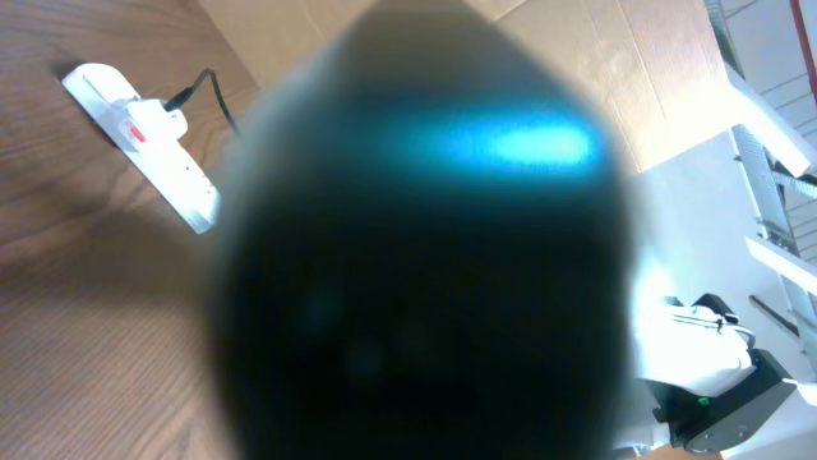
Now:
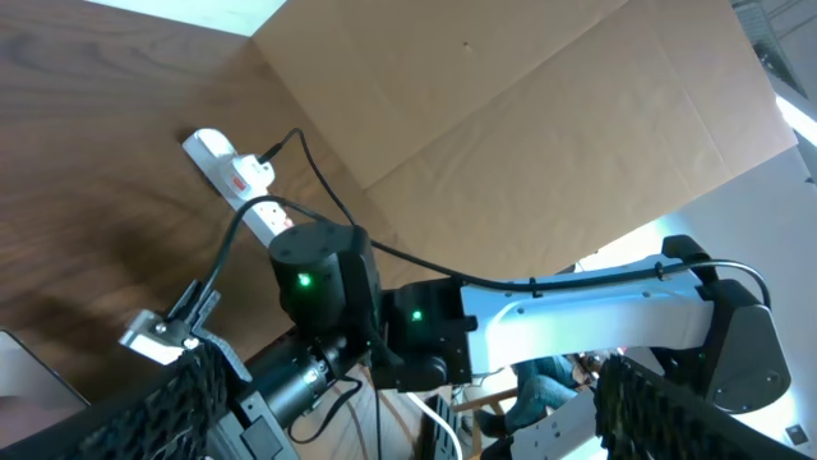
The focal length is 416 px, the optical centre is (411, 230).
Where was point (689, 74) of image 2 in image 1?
[646, 43]
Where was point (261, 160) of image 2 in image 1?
[167, 107]
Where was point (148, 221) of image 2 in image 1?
[3, 174]
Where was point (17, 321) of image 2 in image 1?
out of view
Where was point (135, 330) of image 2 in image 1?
moved
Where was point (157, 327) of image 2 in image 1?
moved
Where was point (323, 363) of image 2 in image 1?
moved
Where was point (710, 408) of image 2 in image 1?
on the gripper
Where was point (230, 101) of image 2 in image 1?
[136, 33]
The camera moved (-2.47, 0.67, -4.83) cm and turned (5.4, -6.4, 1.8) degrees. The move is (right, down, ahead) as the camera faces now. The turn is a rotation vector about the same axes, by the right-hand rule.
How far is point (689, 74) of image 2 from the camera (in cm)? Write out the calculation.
Match in image 1: (646, 43)
Lens distortion: small
Without the rotation = (646, 43) rotated by (-5.4, 6.4, -1.8) degrees = (695, 69)
Parallax in x = 695 - 689 = 6 px, too small to triangulate
Depth: about 78.1 cm
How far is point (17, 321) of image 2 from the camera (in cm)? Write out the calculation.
Match in image 1: out of view, so can't triangulate
Depth: about 27.8 cm
